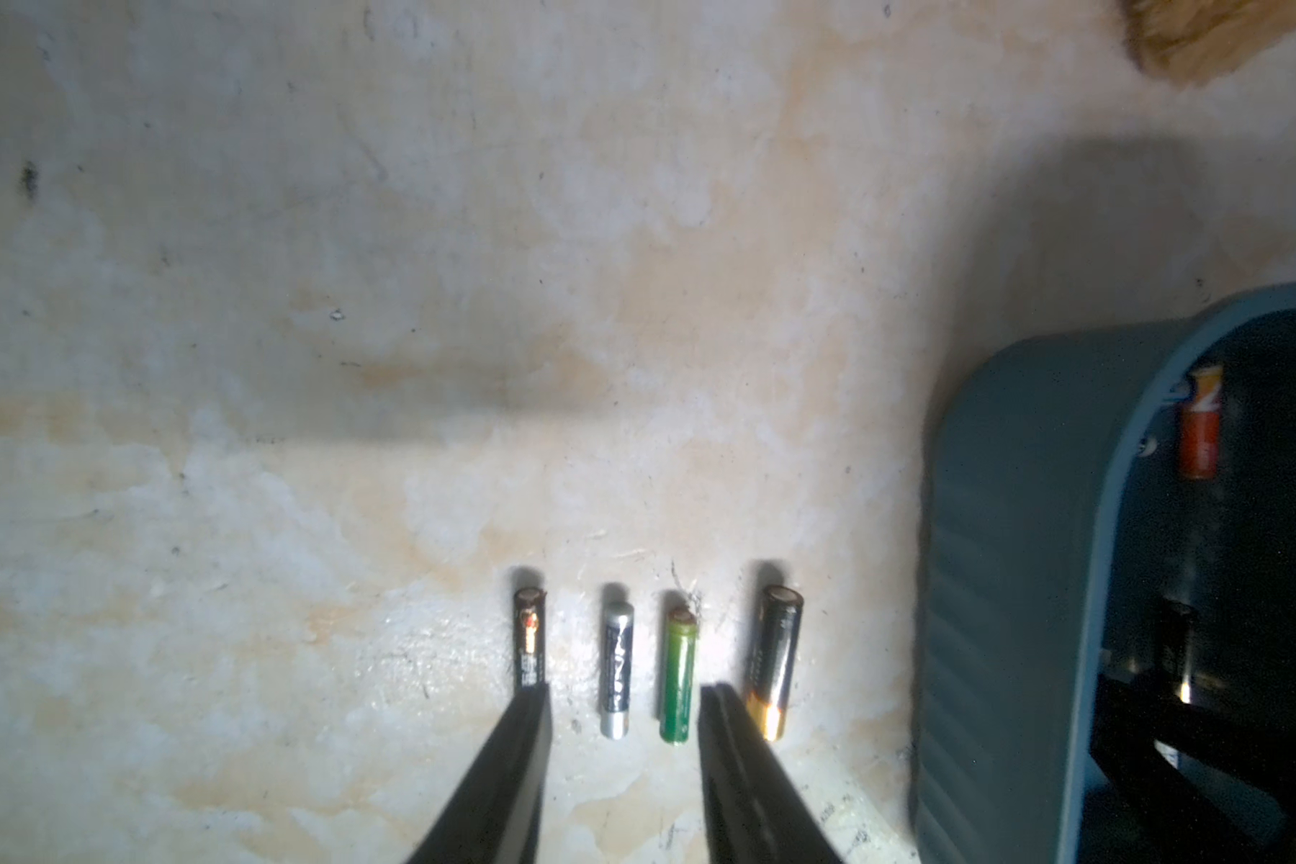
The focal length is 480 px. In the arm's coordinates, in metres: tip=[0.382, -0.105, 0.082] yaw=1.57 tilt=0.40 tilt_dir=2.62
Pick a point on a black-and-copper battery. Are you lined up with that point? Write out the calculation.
Black-and-copper battery: pixel (781, 601)
Where the gripper would land: (594, 571)
Gap right in the picture ≈ 0.062 m
Gap up in the picture ≈ -0.011 m
Picture right, in the arm's axes = (cos(yaw), sin(yaw)) = (cos(1.57), sin(1.57)) = (0.001, 1.000)
Picture up, in the arm's axes = (-sin(yaw), cos(yaw)) = (-1.000, 0.001)
Move = gap right × picture right + gap up × picture up = 0.062 × (0.001, 1.000) + (-0.011) × (-1.000, 0.001) = (0.011, 0.062) m
New position = tip + move = (0.382, -0.105) + (0.011, 0.062) = (0.393, -0.043) m
Distance to move = √(0.011² + 0.062²) = 0.063 m
Lined up (within 0.02 m)? 0.063 ≥ 0.02, so no
